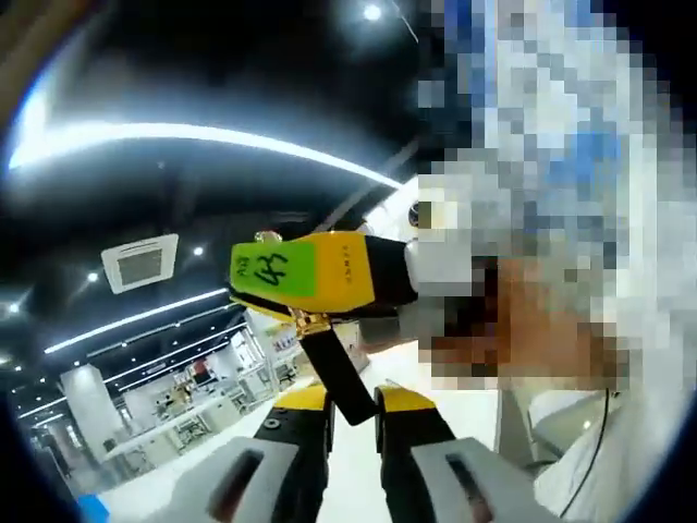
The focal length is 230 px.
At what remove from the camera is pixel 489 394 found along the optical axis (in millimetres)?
299

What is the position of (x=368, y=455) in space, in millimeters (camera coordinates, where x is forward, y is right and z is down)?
(321, 27, 327)

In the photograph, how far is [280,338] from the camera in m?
4.89

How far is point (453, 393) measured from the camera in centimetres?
37.5

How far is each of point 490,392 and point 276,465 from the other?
384mm

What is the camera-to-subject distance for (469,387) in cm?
36.0

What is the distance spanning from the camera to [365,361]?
916mm

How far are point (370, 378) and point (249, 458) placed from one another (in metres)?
0.74

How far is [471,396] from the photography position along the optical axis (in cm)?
33.2

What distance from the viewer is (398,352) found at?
2.799 feet

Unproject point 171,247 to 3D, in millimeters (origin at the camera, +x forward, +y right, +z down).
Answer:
(1965, -2042, -308)

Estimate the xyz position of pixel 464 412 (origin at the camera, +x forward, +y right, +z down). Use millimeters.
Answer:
(300, 184, 228)

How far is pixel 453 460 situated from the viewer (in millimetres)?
55

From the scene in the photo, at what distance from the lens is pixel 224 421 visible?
7.932 feet

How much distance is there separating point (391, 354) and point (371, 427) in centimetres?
46.3

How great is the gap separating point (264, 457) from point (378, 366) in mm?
823

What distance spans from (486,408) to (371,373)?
21.75 inches
